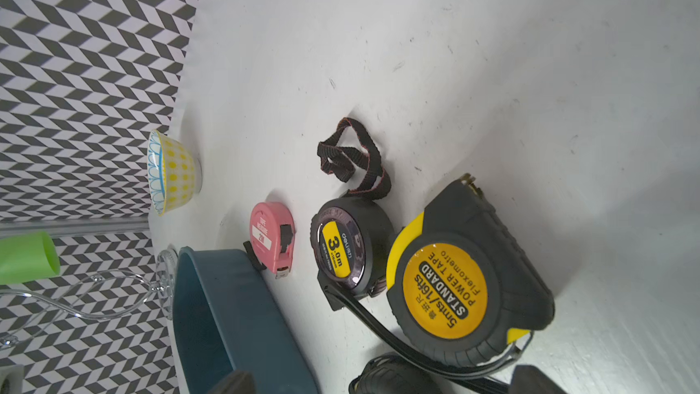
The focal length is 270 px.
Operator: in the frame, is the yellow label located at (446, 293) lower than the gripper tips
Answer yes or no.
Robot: No.
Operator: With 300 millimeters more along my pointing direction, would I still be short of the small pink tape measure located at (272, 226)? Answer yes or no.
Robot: No
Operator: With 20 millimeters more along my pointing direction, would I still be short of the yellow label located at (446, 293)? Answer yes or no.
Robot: Yes
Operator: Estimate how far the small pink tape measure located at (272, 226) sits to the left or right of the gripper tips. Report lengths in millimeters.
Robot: Just about 85 millimeters left.
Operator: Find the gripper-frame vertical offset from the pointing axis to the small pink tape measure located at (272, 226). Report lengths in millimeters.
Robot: It's 30 millimeters down.
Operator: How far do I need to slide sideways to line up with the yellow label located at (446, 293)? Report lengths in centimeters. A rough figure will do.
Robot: Best guess: 3 centimeters right.
